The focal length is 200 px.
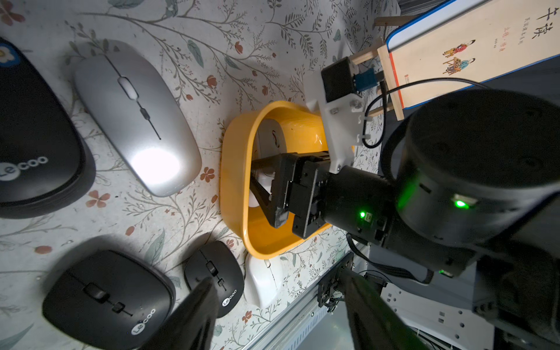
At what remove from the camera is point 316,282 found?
0.47m

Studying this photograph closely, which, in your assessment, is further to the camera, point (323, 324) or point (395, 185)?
point (323, 324)

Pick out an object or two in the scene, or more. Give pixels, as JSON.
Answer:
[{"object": "pale grey mouse", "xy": [270, 142]}]

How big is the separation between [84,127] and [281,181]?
0.15 m

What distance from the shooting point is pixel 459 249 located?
0.12 meters

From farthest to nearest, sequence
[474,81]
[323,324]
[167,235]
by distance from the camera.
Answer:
[323,324], [474,81], [167,235]

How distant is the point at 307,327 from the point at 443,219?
48.5cm

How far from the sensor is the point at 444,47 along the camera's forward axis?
328mm

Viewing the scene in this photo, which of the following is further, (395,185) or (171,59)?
(171,59)

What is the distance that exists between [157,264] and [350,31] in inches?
19.23

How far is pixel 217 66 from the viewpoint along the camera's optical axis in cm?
20.8

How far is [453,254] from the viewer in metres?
0.12

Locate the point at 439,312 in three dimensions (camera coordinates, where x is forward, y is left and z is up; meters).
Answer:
(0.339, -0.279, -0.224)

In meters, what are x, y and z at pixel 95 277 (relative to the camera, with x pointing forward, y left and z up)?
(0.146, 0.137, -0.071)

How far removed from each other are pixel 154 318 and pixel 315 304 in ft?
1.33

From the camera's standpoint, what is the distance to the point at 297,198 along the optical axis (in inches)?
6.29

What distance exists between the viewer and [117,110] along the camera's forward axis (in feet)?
0.45

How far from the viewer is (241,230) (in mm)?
190
